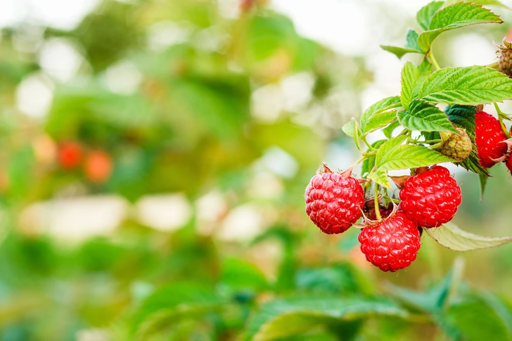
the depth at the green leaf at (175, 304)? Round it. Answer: 15 inches.
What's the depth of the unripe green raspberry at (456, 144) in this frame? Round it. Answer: 8 inches.
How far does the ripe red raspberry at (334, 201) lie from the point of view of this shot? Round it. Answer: 9 inches.
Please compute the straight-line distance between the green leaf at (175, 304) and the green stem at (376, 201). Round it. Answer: 7 inches.
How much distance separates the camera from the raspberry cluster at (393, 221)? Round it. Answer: 9 inches.
